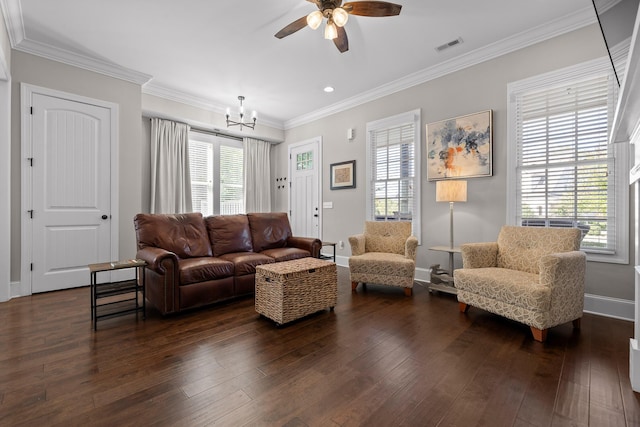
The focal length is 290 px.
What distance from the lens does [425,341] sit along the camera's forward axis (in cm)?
216

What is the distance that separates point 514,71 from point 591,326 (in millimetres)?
2645

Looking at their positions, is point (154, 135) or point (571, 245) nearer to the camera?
point (571, 245)

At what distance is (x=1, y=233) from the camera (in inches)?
119

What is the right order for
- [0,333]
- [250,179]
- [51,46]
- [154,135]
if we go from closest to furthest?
[0,333] → [51,46] → [154,135] → [250,179]

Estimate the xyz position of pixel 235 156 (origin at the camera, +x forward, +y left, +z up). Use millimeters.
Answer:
(5738, 1674, 1129)

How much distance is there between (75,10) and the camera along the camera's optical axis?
8.94 feet

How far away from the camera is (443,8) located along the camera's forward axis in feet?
8.74

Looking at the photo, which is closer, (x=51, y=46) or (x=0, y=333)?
(x=0, y=333)

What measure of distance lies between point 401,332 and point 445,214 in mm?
1978

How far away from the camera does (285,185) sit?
241 inches

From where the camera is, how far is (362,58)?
140 inches

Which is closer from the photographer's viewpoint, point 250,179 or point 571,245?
point 571,245

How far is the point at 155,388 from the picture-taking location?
5.17 ft

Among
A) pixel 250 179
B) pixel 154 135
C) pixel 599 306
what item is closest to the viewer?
pixel 599 306

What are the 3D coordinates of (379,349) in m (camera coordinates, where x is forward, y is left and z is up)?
(2.03, -0.42, -0.95)

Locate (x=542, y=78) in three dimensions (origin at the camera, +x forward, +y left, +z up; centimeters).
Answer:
(302, -232, 141)

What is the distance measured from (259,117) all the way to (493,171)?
418 centimetres

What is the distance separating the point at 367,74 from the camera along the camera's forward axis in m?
3.99

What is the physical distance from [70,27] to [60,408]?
3517mm

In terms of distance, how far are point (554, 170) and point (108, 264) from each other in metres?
4.40

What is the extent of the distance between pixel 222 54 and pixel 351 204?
2.81 metres

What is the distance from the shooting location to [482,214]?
3.44 meters
